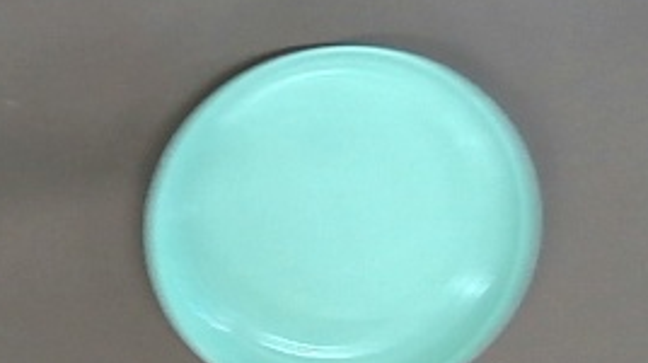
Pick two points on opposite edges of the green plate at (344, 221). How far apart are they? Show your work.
True span ~ 20.1 cm
Edges: (146, 226), (537, 226)
Span in the image = 537 - 146 = 391 px
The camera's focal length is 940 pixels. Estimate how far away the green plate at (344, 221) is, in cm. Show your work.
Depth = focal length * true span / span in the image = 940 * 20.1 / 391 = 48.3 cm
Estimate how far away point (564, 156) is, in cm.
50.0
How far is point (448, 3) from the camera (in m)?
0.48
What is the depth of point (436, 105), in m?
0.48
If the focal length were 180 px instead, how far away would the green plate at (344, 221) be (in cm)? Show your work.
Depth = focal length * true span / span in the image = 180 * 20.1 / 391 = 9.3 cm
